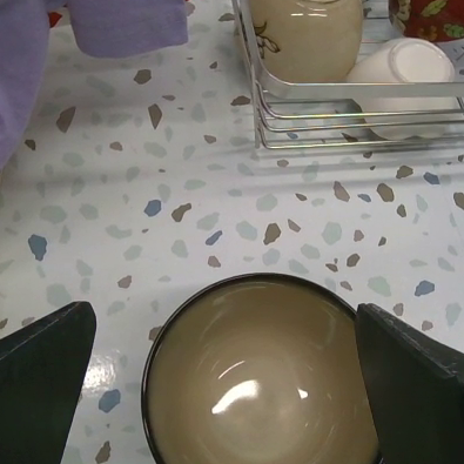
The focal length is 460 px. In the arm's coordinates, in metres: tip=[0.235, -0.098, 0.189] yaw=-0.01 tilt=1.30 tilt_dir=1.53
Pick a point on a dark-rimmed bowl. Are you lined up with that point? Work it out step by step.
Dark-rimmed bowl: pixel (264, 395)
Where the gripper would land, going straight down: (208, 379)
Error right in the picture: about 0.035 m
Error up in the picture: about -0.008 m
Picture right, in the arm's axes = (cos(yaw), sin(yaw)) = (cos(-0.01), sin(-0.01)) = (1.000, -0.010)
Picture up, in the arm's axes = (-sin(yaw), cos(yaw)) = (0.010, 1.000)
Move = error right * picture right + error up * picture up = 0.035 * (1.000, -0.010) + (-0.008) * (0.010, 1.000) = (0.035, -0.008) m
New position = tip + move = (0.235, -0.098) + (0.035, -0.008) = (0.270, -0.106) m
Length of the move = sqrt(0.035^2 + (-0.008)^2) = 0.036 m
Lined up (within 0.02 m)? 0.036 >= 0.02, so no
